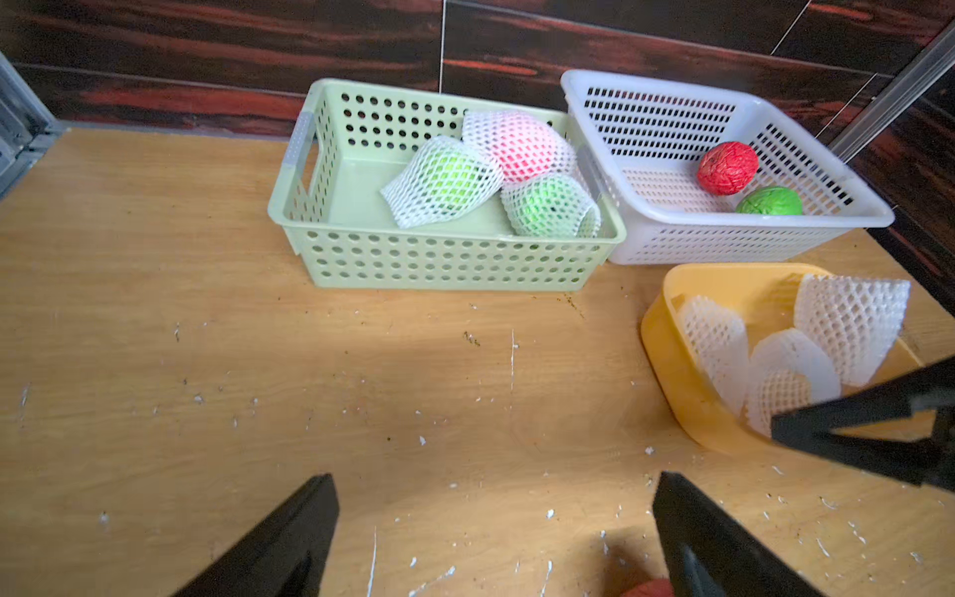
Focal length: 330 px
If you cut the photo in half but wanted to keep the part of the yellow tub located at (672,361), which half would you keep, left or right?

right

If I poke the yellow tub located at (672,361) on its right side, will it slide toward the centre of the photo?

yes

